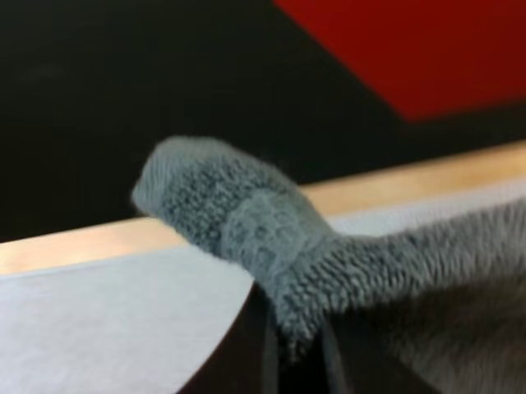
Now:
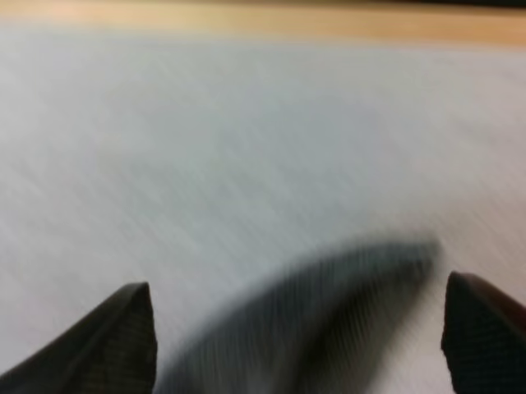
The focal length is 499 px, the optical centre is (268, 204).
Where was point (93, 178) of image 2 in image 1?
out of view
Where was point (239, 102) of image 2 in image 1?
[149, 331]
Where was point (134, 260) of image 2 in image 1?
out of view
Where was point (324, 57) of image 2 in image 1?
[209, 277]
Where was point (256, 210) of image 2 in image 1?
out of view
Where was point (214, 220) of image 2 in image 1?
out of view
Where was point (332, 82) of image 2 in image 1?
[218, 297]
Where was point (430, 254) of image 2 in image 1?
out of view
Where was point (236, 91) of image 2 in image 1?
[146, 322]
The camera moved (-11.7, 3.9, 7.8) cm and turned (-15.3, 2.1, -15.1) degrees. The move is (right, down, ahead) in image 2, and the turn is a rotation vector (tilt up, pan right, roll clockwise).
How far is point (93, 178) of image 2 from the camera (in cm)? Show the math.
Match in image 1: out of view, so can't triangulate
Depth ≈ 41.1 cm
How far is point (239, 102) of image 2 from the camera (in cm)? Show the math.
Match in image 1: (149, 331)
Lens distortion: small
Without the rotation = (149, 331) rotated by (15.3, -2.1, 15.1) degrees = (121, 160)
Shift in x = 121 − 239 = -118 px
Pixels from centre = 121 − 268 = -147 px
Depth = (focal length × move right − pixels from centre × move ahead) / shift = (499 × (-11.7) − (-147) × 7.8) / (-118) = (-5838.3 − (-1146.6)) / (-118) = -4691.7 / (-118) = 39.8 cm
